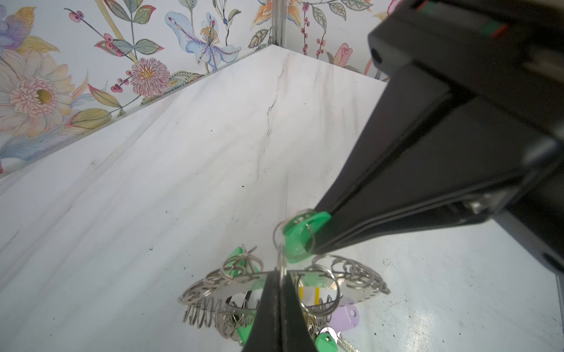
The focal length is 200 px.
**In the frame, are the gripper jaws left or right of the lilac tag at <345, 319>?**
left

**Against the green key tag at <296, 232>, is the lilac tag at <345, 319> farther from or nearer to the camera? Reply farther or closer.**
farther

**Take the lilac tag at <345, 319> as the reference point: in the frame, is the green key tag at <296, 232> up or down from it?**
up

